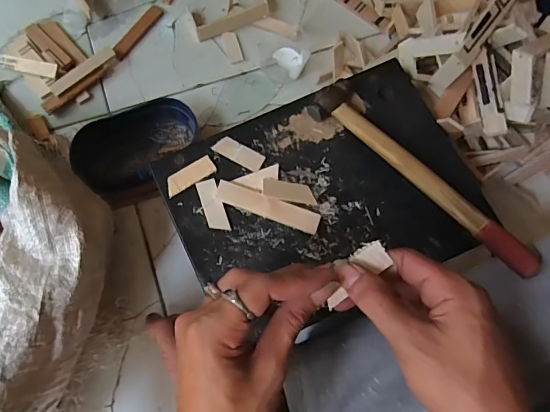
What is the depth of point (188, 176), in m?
0.422
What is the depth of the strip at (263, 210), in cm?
41.3
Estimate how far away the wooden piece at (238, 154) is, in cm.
43.2
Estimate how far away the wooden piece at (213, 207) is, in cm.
41.8
